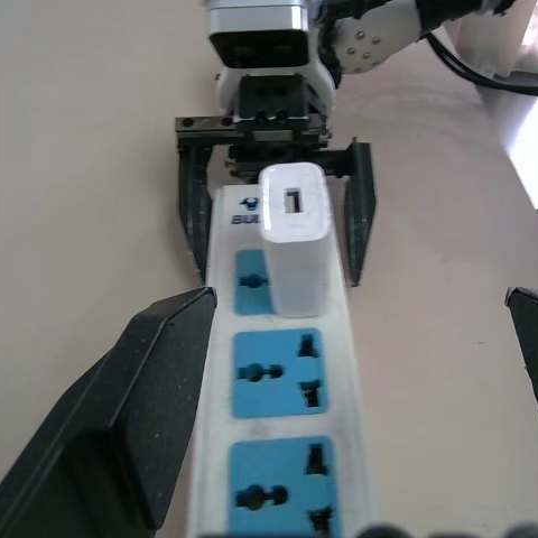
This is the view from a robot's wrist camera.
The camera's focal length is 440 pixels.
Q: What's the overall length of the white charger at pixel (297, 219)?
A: 58 mm.
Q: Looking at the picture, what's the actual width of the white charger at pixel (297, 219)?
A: 21 mm.
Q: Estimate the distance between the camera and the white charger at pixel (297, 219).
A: 149 mm.
